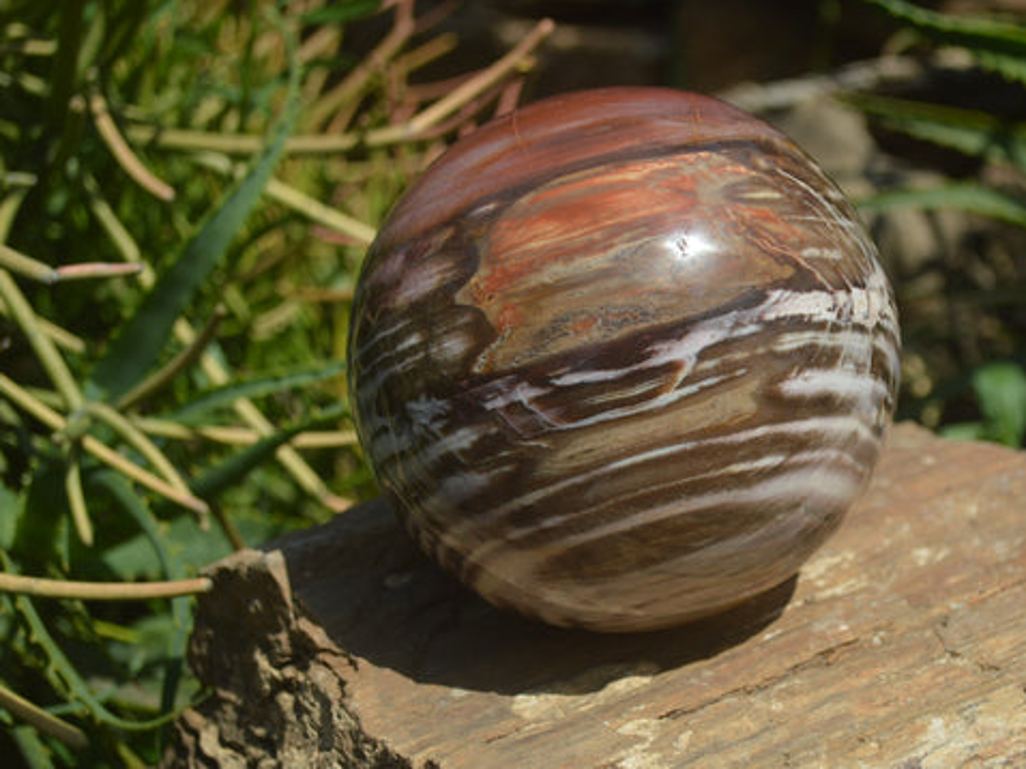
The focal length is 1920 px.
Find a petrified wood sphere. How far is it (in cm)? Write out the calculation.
Location: (621, 359)
Edge pixels: (363, 441), (883, 273)
Span in pixels = sqrt((883 - 363)^2 + (441 - 273)^2) = 546 px
Real span ≈ 11.4 cm
Distance = focal length * real span / span in pixels = 1920 * 11.4 / 546 = 40.1 cm
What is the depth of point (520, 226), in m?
0.398
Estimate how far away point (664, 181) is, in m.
0.403
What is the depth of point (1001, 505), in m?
0.491
